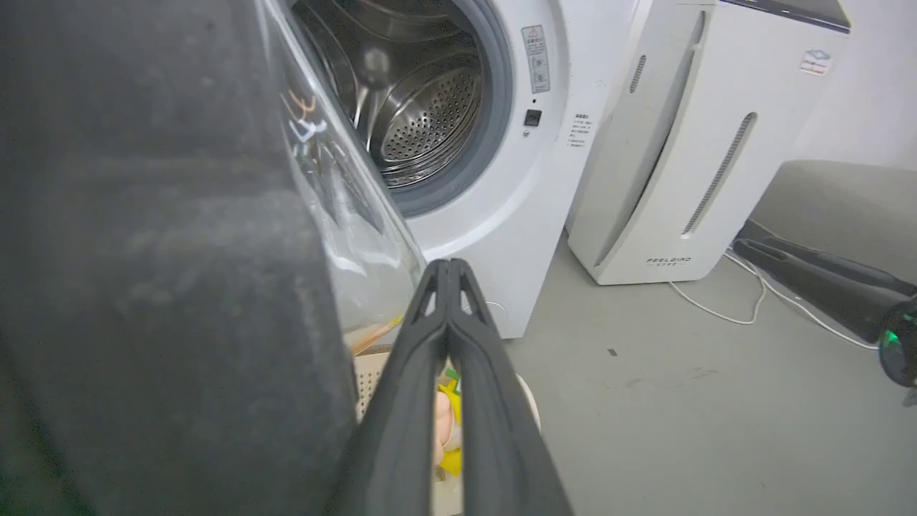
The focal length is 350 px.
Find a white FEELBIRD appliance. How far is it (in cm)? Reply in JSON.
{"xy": [688, 142], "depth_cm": 72.5}
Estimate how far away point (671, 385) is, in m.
0.73
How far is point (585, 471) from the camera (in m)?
0.57
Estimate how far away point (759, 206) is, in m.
1.18
